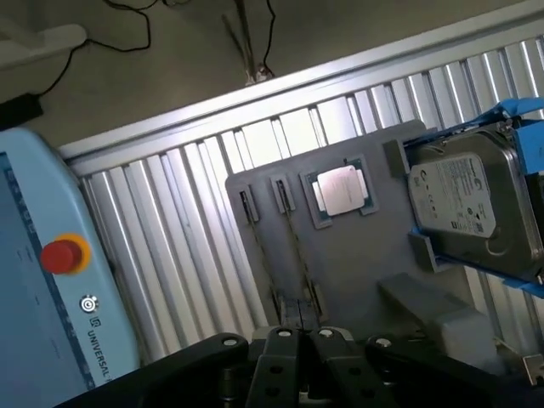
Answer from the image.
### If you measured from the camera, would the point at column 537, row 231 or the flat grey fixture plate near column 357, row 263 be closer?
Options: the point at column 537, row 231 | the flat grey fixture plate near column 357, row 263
the point at column 537, row 231

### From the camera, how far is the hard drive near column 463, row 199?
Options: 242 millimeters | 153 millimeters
242 millimeters

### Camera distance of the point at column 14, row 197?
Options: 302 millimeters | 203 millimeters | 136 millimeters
302 millimeters

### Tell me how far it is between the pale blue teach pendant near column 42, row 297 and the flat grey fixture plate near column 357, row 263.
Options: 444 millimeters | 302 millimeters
302 millimeters

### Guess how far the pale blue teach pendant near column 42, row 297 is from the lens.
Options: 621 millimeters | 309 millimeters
309 millimeters

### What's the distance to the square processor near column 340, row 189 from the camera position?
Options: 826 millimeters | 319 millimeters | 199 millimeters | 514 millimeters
319 millimeters

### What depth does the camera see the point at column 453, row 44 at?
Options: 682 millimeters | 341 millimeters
341 millimeters

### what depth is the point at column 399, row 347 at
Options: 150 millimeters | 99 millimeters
99 millimeters

